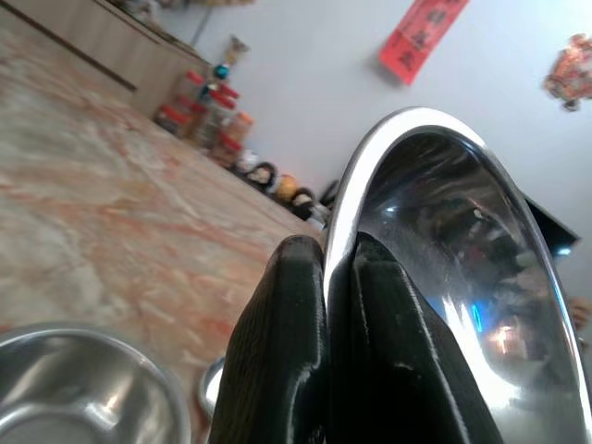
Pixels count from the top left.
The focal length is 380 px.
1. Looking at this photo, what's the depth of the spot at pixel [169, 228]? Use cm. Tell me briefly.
Close to 51.3 centimeters.
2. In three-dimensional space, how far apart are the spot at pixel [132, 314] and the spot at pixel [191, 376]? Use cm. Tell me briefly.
7.7 centimeters
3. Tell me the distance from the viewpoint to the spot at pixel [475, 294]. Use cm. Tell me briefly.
Close to 19.5 centimeters.
